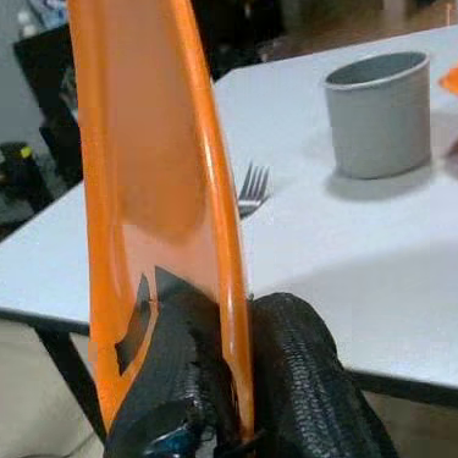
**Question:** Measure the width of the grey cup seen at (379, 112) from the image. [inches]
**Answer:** 3.0 in

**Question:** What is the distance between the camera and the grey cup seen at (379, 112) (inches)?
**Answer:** 15.4 in

